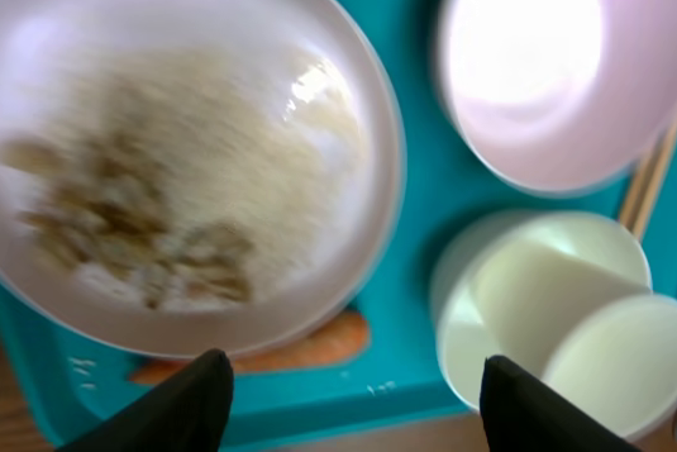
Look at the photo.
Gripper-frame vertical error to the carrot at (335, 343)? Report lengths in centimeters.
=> Down: 7.8 cm
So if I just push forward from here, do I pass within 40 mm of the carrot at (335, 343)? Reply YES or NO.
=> NO
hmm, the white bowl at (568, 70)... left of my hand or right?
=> Right
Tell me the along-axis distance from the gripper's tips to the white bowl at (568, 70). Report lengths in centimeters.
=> 15.4 cm
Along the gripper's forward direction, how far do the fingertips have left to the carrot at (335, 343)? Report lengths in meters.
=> 0.095 m
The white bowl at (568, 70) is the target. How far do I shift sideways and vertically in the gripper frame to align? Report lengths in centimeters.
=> Right: 10.9 cm and up: 5.1 cm
